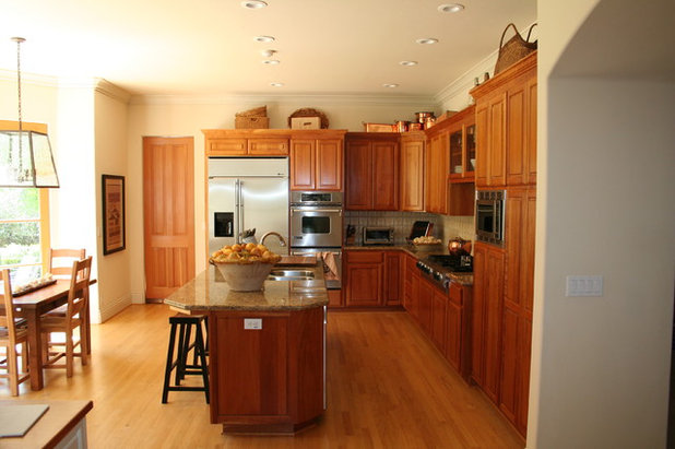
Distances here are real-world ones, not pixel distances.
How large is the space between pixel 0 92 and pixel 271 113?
3095mm

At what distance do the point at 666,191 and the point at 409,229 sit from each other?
4487mm

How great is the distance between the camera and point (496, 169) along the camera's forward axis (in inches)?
136

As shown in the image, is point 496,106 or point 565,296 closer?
point 565,296

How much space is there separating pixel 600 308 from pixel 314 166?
424 cm

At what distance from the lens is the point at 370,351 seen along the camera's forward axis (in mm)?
4973

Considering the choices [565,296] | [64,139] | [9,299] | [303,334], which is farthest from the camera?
[64,139]

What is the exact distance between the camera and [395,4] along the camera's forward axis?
3.49m

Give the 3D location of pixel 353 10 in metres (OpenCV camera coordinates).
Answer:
(0.12, -1.56, 3.60)

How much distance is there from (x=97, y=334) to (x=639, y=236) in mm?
5284

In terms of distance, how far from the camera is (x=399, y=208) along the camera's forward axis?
6.67 metres

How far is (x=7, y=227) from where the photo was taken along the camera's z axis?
17.7 feet

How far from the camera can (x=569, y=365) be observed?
2.69 m

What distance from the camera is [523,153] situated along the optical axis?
3023mm

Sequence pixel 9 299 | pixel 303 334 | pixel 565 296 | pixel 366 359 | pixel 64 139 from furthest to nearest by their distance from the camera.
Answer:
pixel 64 139 → pixel 366 359 → pixel 9 299 → pixel 303 334 → pixel 565 296

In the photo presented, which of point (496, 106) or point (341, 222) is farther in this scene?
point (341, 222)

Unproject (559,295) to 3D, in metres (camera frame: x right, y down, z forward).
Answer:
(1.19, 0.38, 2.64)

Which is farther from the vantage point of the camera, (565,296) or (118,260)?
(118,260)

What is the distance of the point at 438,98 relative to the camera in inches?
265

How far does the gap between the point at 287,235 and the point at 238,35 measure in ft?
9.12

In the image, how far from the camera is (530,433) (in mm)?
2777

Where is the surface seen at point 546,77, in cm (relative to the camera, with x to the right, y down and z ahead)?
(108, -76, 257)

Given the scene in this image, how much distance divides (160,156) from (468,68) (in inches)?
166
